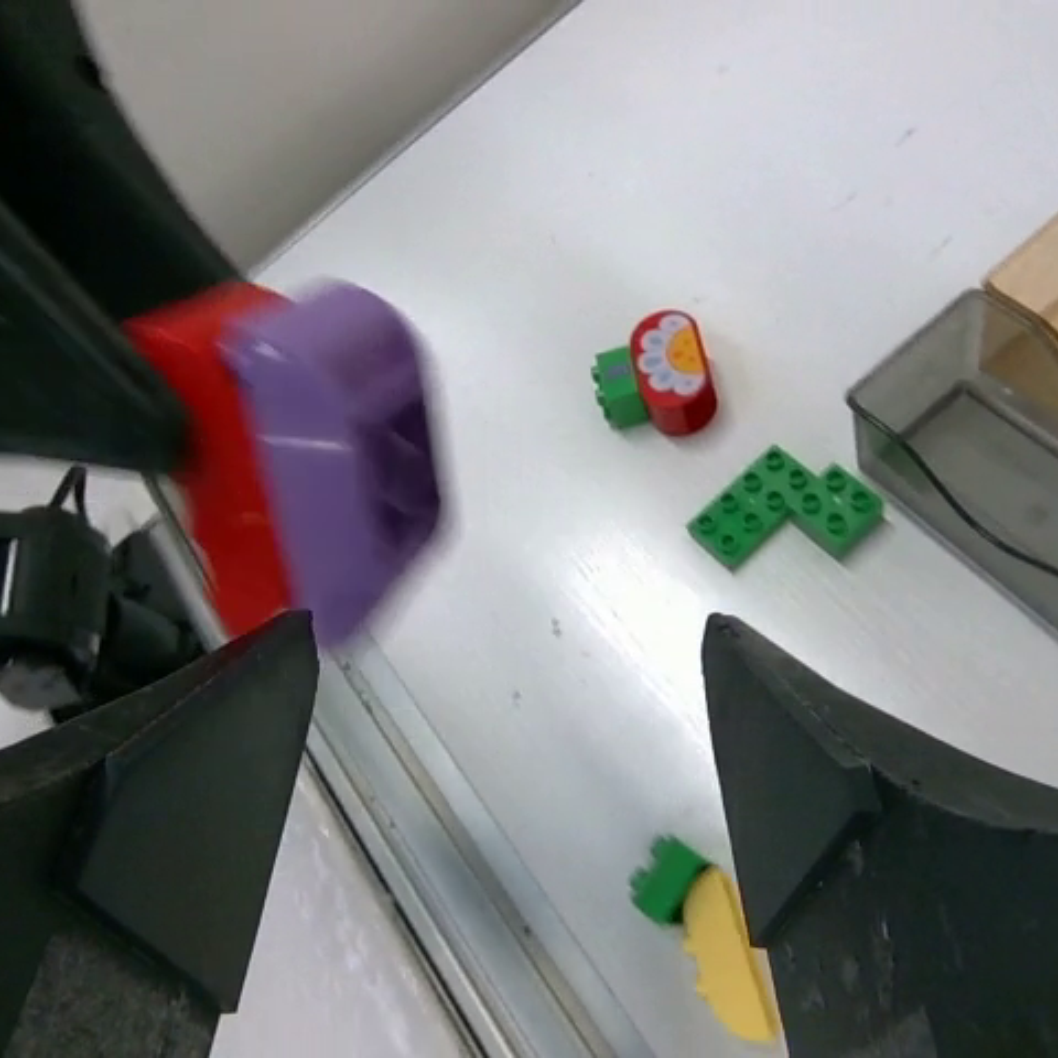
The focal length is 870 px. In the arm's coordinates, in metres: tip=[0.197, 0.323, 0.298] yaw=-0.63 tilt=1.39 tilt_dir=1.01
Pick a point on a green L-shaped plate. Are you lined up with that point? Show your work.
Green L-shaped plate: at (785, 508)
Where the gripper would land if it went straight down: (748, 853)
Offset right in the picture ≈ 0.037 m
Offset up in the picture ≈ 0.158 m
Picture right, in the arm's axes = (cos(yaw), sin(yaw)) = (cos(-0.63), sin(-0.63)) = (0.808, -0.589)
Picture up, in the arm's axes = (-sin(yaw), cos(yaw)) = (0.589, 0.808)
Move = offset right · picture right + offset up · picture up = 0.037 · (0.808, -0.589) + 0.158 · (0.589, 0.808) = (0.123, 0.106) m
New position = tip + move = (0.197, 0.323) + (0.123, 0.106) = (0.320, 0.429) m
Length of the move = √(0.123² + 0.106²) = 0.162 m
Lined up (within 0.02 m)? 0.162 ≥ 0.02, so no
